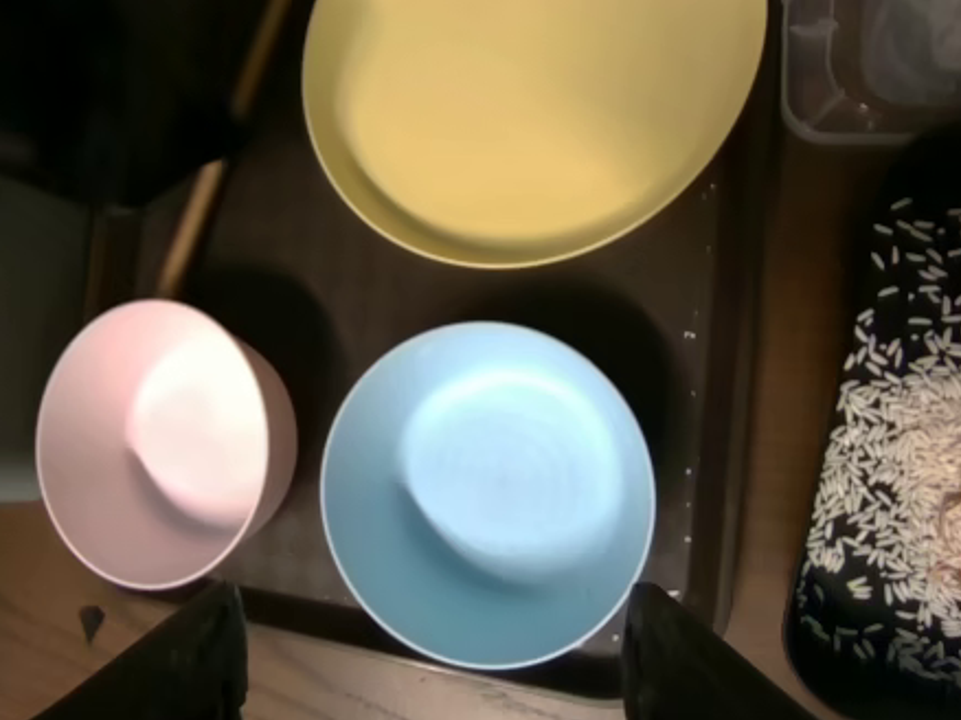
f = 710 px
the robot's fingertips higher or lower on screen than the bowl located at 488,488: lower
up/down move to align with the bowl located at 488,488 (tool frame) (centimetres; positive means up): -8.9
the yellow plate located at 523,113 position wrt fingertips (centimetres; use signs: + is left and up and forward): (-3.9, +5.1, +24.6)
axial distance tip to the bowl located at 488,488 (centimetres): 17.6
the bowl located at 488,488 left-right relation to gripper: right
